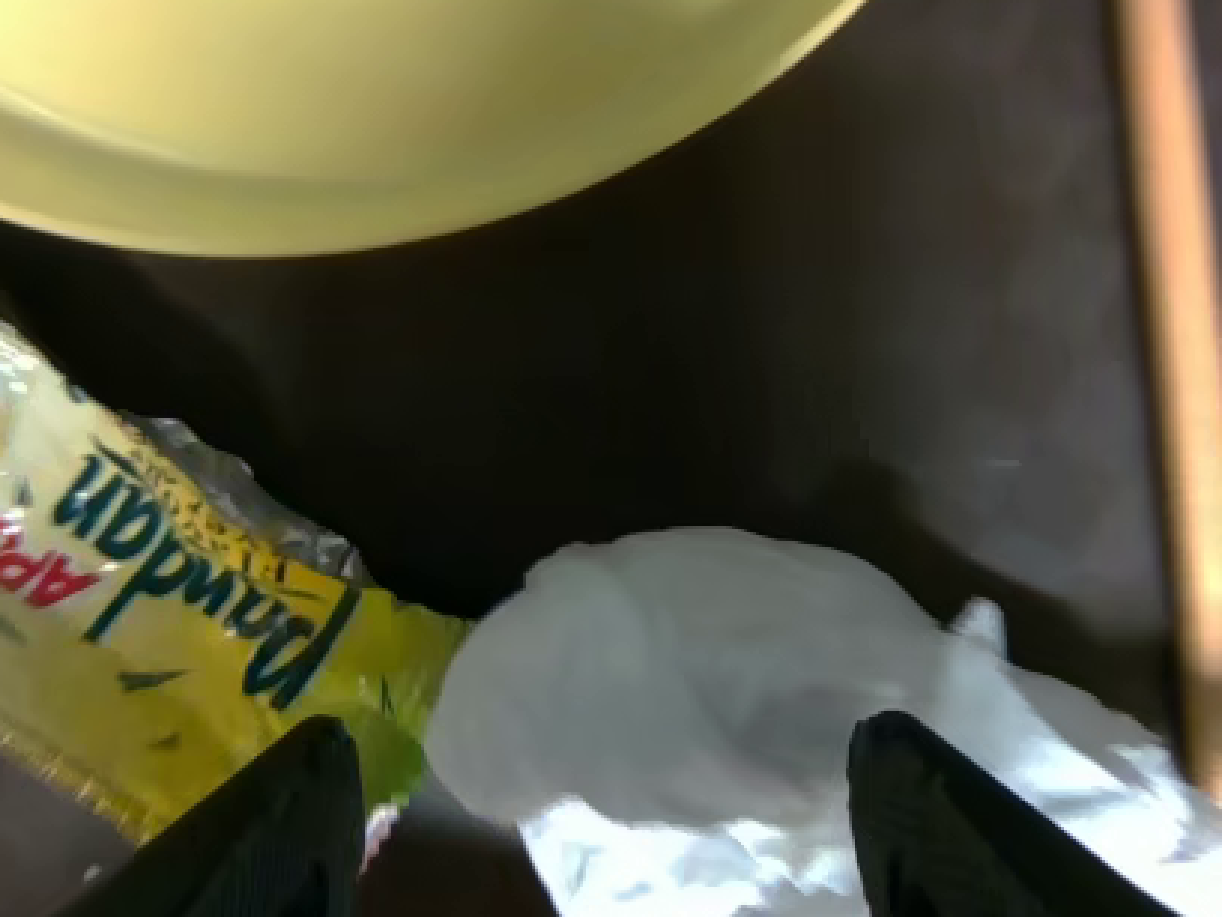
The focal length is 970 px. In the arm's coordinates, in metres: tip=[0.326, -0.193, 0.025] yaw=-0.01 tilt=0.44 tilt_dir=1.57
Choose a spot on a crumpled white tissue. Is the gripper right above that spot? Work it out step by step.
Crumpled white tissue: at (712, 691)
Going straight down, the gripper lands at: (585, 747)
Error right in the image ≈ 0.014 m
Error up in the image ≈ 0.005 m
Image right, in the arm's axes = (cos(yaw), sin(yaw)) = (cos(-0.01), sin(-0.01)) = (1.000, -0.010)
Image up, in the arm's axes = (-sin(yaw), cos(yaw)) = (0.010, 1.000)
Move = error right × image right + error up × image up = 0.014 × (1.000, -0.010) + 0.005 × (0.010, 1.000) = (0.014, 0.005) m
New position = tip + move = (0.326, -0.193) + (0.014, 0.005) = (0.340, -0.188) m
Length of the move = √(0.014² + 0.005²) = 0.015 m
Lined up (within 0.02 m)? 0.015 < 0.02, so yes
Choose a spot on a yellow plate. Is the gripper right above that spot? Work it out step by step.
Yellow plate: at (294, 34)
Going straight down, the gripper lands at: (585, 747)
Error right in the image ≈ -0.038 m
Error up in the image ≈ 0.082 m
Image right, in the arm's axes = (cos(yaw), sin(yaw)) = (cos(-0.01), sin(-0.01)) = (1.000, -0.010)
Image up, in the arm's axes = (-sin(yaw), cos(yaw)) = (0.010, 1.000)
Move = error right × image right + error up × image up = -0.038 × (1.000, -0.010) + 0.082 × (0.010, 1.000) = (-0.037, 0.082) m
New position = tip + move = (0.326, -0.193) + (-0.037, 0.082) = (0.289, -0.111) m
Length of the move = √((-0.037)² + 0.082²) = 0.090 m
Lined up (within 0.02 m)? 0.090 ≥ 0.02, so no
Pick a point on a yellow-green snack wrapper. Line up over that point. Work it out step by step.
Yellow-green snack wrapper: at (82, 557)
Going straight down, the gripper lands at: (585, 747)
Error right in the image ≈ -0.063 m
Error up in the image ≈ 0.016 m
Image right, in the arm's axes = (cos(yaw), sin(yaw)) = (cos(-0.01), sin(-0.01)) = (1.000, -0.010)
Image up, in the arm's axes = (-sin(yaw), cos(yaw)) = (0.010, 1.000)
Move = error right × image right + error up × image up = -0.063 × (1.000, -0.010) + 0.016 × (0.010, 1.000) = (-0.063, 0.017) m
New position = tip + move = (0.326, -0.193) + (-0.063, 0.017) = (0.263, -0.176) m
Length of the move = √((-0.063)² + 0.017²) = 0.065 m
Lined up already (within 0.02 m)? 0.065 ≥ 0.02, so no
